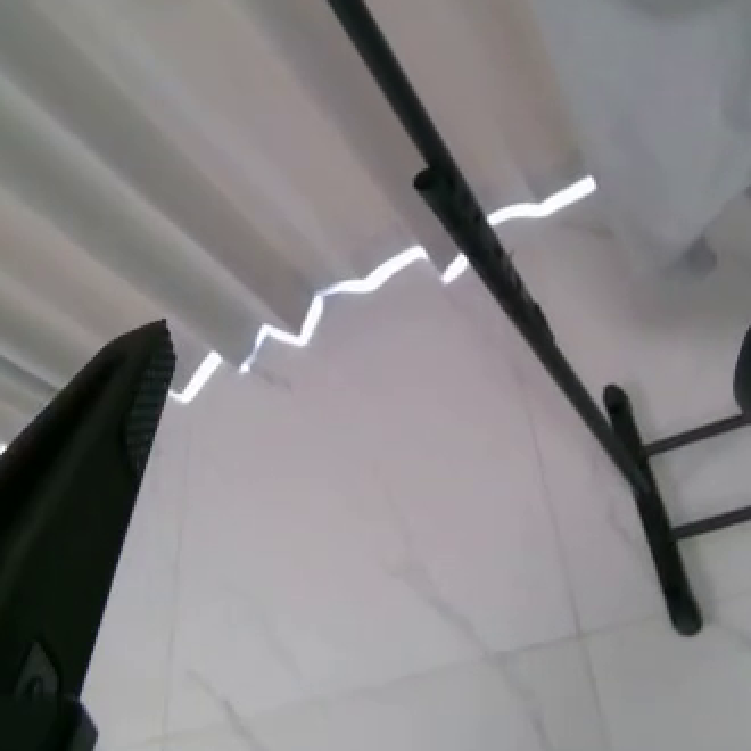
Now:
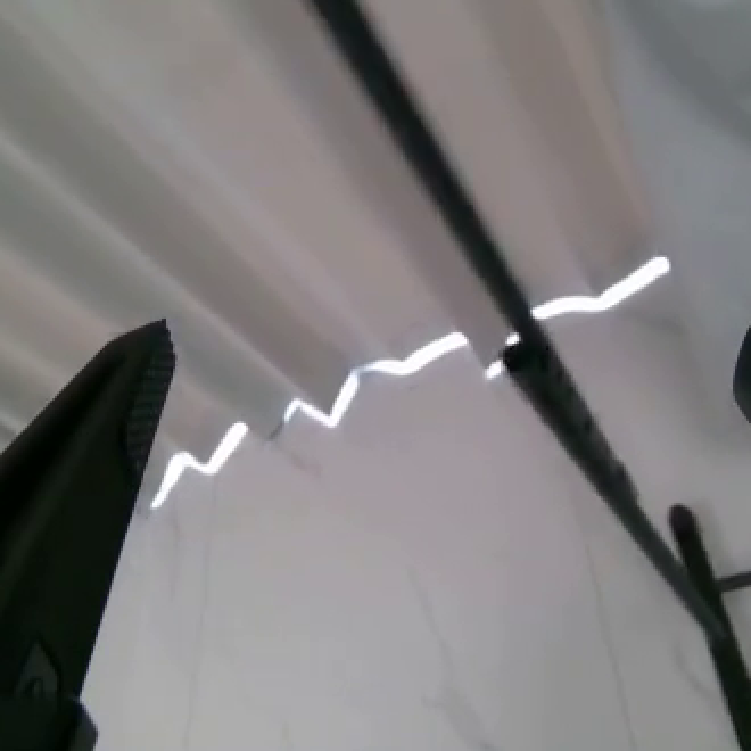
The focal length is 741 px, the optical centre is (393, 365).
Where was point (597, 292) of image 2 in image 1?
[539, 199]
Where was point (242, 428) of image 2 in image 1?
[216, 358]
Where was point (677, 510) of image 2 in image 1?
[610, 389]
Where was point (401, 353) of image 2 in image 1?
[363, 271]
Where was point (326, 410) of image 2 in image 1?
[295, 331]
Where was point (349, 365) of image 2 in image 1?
[315, 287]
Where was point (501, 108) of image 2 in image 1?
[443, 23]
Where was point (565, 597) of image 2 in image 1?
[513, 474]
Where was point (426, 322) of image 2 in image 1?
[387, 236]
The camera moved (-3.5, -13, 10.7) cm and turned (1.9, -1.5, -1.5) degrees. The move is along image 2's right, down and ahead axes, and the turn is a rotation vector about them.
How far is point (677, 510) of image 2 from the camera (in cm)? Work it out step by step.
Same point in image 1: (610, 389)
Lens distortion: small
With the camera's turn undone = (610, 389) rotated by (-1.9, 1.5, 1.5) degrees = (631, 420)
Disparity in y = 420 - 510 = -90 px
Pixels from centre = 420 - 365 = 55 px
Depth = (focal length · move down - pixels from centre · move ahead) / disparity = (741 · (-13) - 55 · 10.7) / (-90) = (-9633 - 588.5) / (-90) = -10221.5 / (-90) = 113.6 cm
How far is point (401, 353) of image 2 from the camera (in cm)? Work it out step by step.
Same point in image 1: (363, 271)
Lens distortion: small
With the camera's turn undone = (363, 271) rotated by (-1.9, 1.5, 1.5) degrees = (385, 295)
Disparity in y = 295 - 353 = -58 px
Pixels from centre = 295 - 365 = -70 px
Depth = (focal length · move down - pixels from centre · move ahead) / disparity = (741 · (-13) - (-70) · 10.7) / (-58) = (-9633 - (-749)) / (-58) = -8884 / (-58) = 153.2 cm
